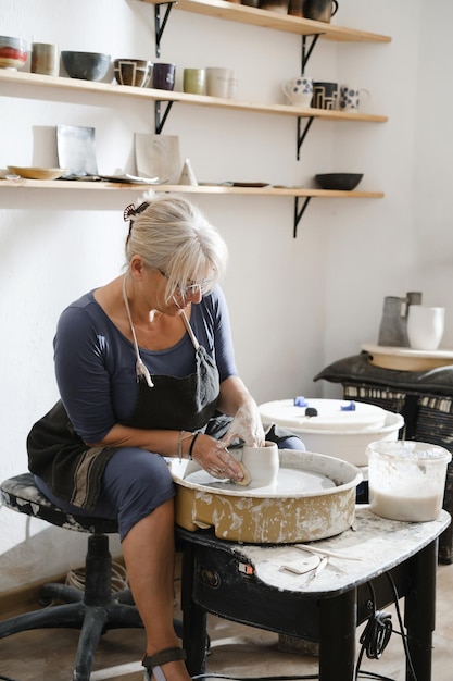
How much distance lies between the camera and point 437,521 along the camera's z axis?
206 cm

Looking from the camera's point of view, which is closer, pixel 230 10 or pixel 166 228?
pixel 166 228

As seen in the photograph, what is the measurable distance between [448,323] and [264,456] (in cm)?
193

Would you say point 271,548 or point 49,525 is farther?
point 49,525

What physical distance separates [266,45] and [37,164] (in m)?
1.21

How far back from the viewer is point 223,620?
290 centimetres

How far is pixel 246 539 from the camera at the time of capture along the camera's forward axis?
1872 mm

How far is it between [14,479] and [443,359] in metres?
1.71

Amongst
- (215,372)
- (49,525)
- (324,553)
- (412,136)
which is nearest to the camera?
(324,553)

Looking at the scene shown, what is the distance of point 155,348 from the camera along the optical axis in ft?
7.70

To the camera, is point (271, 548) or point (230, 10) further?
point (230, 10)

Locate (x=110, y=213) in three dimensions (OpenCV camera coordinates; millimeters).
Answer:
(-390, -424, 3053)

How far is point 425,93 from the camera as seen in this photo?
3.72 metres

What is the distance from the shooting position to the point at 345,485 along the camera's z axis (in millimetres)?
1911

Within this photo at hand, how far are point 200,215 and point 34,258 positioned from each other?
0.82 meters

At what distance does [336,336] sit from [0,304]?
1.74 metres

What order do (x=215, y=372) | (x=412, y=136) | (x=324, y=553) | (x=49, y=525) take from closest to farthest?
(x=324, y=553)
(x=215, y=372)
(x=49, y=525)
(x=412, y=136)

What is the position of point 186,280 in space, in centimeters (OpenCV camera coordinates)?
(-10, -14, 218)

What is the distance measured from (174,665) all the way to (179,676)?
0.03 metres

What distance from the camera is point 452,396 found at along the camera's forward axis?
3.31 metres

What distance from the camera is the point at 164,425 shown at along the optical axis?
91.7 inches

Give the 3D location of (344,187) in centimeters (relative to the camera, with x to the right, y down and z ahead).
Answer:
(49, -63, 377)

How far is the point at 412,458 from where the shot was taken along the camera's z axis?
6.72 feet
